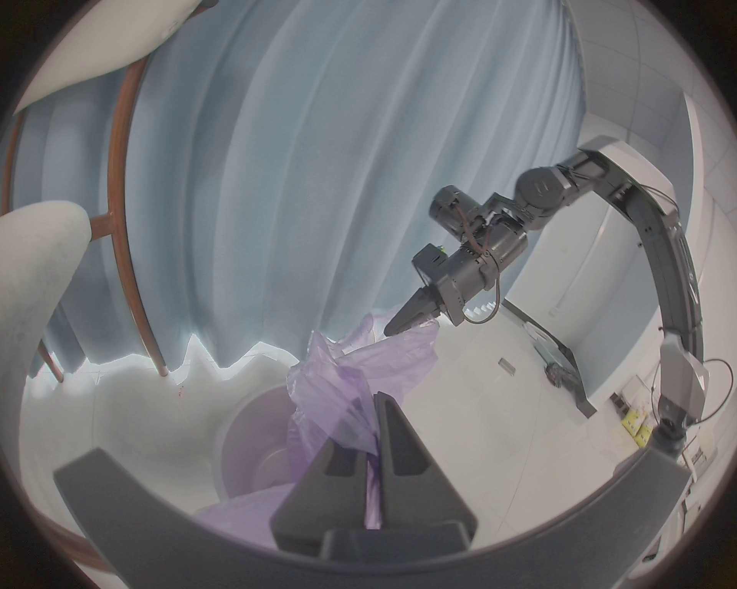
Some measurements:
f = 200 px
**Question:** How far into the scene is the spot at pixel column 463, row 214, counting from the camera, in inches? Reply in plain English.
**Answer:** Seen from the camera, the spot at pixel column 463, row 214 lies at a depth of 9.0 inches.

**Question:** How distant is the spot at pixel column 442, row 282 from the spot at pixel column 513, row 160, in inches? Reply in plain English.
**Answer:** The segment joining the spot at pixel column 513, row 160 and the spot at pixel column 442, row 282 has a length of 33.3 inches.

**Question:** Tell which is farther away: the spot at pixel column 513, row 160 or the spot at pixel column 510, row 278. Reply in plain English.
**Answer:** Of the pair the spot at pixel column 513, row 160 and the spot at pixel column 510, row 278, the one farther out is the spot at pixel column 510, row 278.

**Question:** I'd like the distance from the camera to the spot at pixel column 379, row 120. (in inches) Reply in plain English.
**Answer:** The camera is separated from the spot at pixel column 379, row 120 by 10.7 inches.

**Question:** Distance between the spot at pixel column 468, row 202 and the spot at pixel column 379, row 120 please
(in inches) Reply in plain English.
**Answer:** From the spot at pixel column 468, row 202 to the spot at pixel column 379, row 120 it is 8.4 inches.

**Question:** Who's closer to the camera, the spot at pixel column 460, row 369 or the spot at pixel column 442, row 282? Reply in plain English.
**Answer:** Of the spot at pixel column 460, row 369 and the spot at pixel column 442, row 282, nearest the camera position is the spot at pixel column 442, row 282.

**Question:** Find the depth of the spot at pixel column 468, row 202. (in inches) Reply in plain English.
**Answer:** Seen from the camera, the spot at pixel column 468, row 202 lies at a depth of 9.0 inches.

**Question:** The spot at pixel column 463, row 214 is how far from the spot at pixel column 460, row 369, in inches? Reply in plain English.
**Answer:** Measured in 3D, the distance from the spot at pixel column 460, row 369 to the spot at pixel column 463, row 214 is 31.9 inches.

